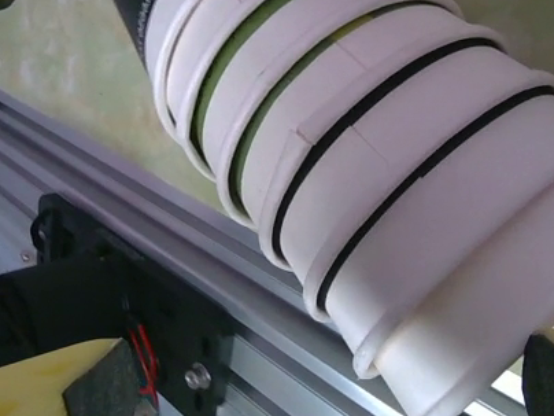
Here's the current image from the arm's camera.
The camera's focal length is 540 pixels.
Operator: Quick check: fingertips to the metal rail @ <288, 356>, along the approach axis, how far (centimetres)?
Robot: About 12.0 cm.
Operator: sideways move needed to align with the metal rail @ <288, 356> (centimetres)?
Robot: Left by 1.6 cm.
